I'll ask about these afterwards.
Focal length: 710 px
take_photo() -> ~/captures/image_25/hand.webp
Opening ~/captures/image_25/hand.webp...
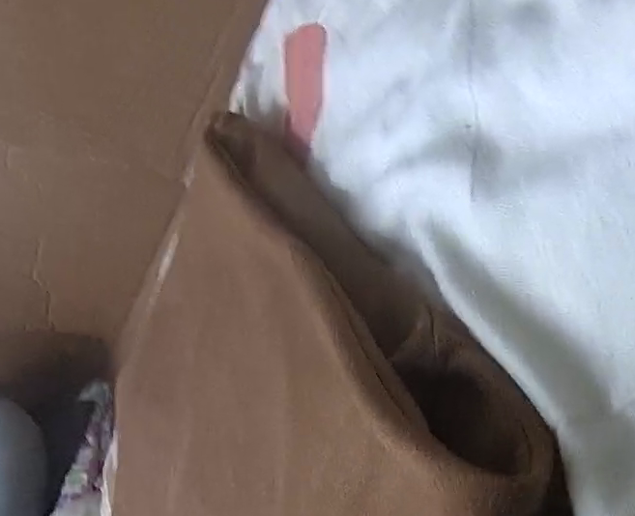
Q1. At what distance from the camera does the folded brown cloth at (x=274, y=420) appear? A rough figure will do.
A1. around 26 cm

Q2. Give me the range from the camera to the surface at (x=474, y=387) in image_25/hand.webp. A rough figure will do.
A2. around 17 cm

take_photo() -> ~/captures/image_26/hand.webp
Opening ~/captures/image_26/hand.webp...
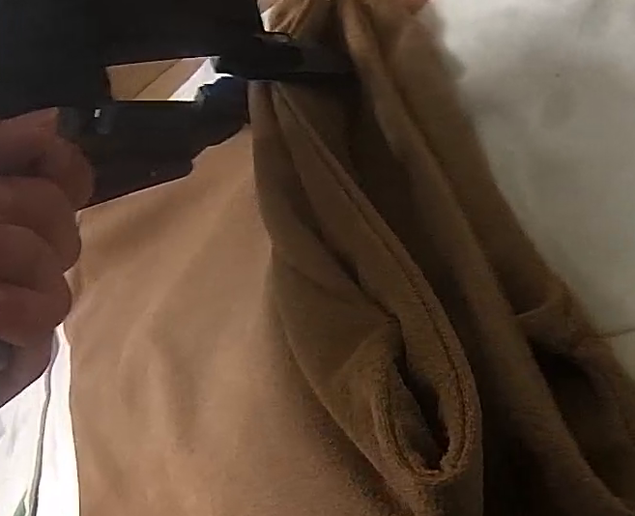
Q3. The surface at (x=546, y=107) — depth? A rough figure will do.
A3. around 22 cm

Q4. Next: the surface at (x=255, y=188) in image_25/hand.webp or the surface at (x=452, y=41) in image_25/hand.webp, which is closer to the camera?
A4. the surface at (x=452, y=41) in image_25/hand.webp

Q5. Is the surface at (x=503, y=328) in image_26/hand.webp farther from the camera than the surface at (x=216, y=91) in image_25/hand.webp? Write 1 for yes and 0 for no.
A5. 0

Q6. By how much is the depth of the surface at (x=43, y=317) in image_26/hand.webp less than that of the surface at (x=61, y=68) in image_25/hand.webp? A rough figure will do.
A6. 30 cm

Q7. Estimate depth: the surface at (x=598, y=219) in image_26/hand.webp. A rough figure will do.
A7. around 18 cm

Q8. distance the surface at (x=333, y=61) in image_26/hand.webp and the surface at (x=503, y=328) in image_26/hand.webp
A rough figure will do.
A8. around 14 cm

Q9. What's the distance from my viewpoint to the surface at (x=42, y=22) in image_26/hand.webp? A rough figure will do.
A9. around 20 cm

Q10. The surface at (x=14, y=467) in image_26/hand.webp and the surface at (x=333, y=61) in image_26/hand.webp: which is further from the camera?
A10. the surface at (x=14, y=467) in image_26/hand.webp

